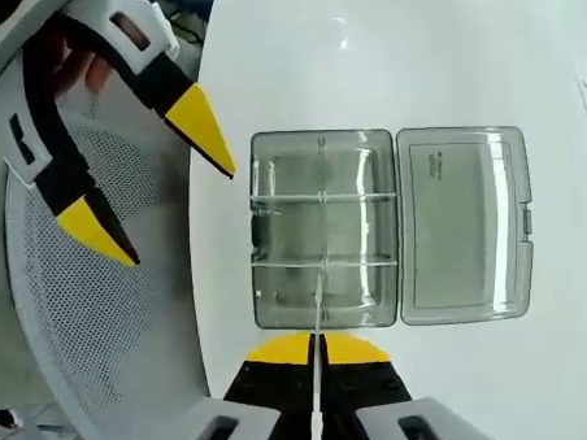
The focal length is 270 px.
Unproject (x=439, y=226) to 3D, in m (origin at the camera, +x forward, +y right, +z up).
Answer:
(0.203, 0.120, -0.006)

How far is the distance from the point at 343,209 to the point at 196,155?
0.533 feet

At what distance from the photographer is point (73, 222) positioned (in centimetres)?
9.9

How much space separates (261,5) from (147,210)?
11.32 inches

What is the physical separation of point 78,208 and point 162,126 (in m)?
0.20

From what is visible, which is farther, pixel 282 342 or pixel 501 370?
pixel 501 370

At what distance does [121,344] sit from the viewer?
219 millimetres

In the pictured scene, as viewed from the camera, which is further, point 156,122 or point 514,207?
point 156,122

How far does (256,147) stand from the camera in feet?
0.72

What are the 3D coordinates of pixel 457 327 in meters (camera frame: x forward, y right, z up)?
(0.239, 0.174, -0.118)

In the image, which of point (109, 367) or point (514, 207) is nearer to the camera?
point (514, 207)

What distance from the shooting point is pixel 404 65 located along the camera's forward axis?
251 mm

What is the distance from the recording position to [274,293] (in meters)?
0.26

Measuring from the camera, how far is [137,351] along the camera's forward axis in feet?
0.76

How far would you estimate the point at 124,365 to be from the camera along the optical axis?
21.3 cm

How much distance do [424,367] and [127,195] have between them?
360 mm

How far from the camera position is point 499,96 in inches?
9.31

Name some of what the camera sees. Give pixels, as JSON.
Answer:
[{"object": "mesh chair", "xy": [92, 309]}, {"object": "thin clear divider", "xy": [317, 304]}]
